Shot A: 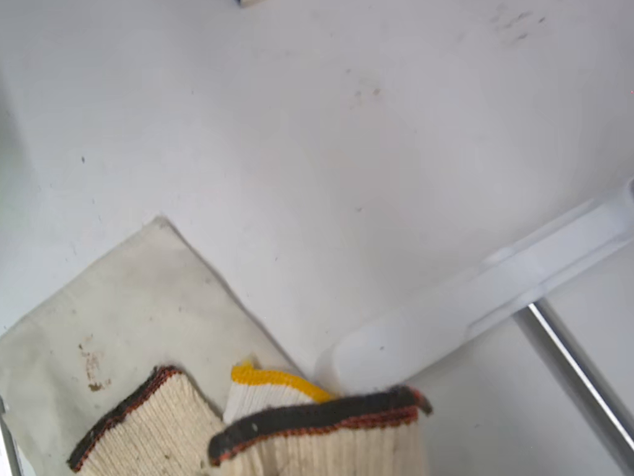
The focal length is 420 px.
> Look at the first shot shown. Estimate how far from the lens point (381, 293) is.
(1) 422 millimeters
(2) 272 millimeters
(2) 272 millimeters
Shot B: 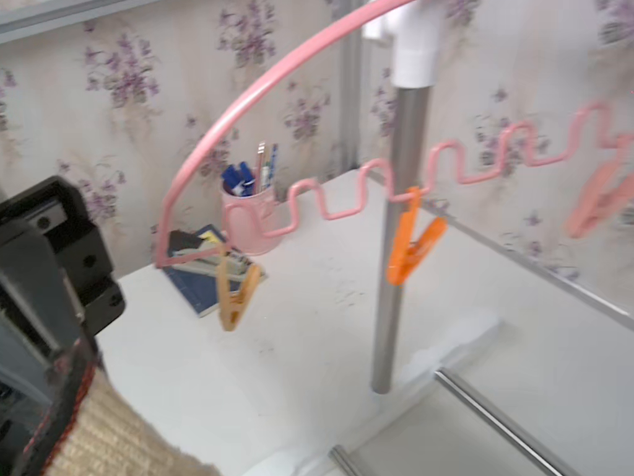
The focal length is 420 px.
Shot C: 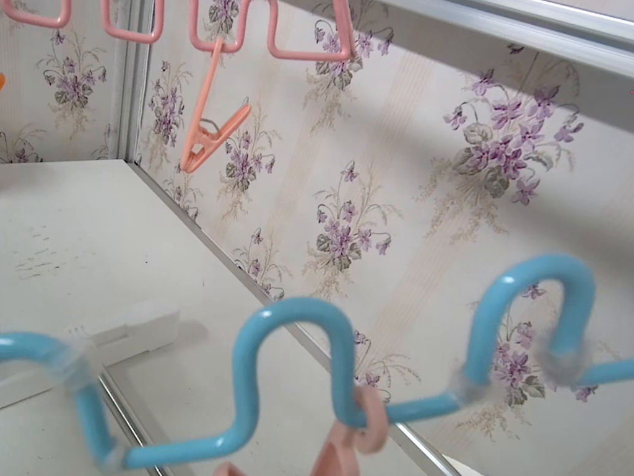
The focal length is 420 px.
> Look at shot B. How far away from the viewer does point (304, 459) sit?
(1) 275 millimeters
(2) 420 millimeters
(2) 420 millimeters
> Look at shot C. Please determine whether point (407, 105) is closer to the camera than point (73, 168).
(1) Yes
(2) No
(1) Yes
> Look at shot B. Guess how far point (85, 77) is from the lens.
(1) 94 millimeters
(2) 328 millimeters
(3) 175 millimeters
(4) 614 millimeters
(4) 614 millimeters
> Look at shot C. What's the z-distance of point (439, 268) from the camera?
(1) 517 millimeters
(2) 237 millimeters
(1) 517 millimeters
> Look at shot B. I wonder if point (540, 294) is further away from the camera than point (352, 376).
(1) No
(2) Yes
(2) Yes
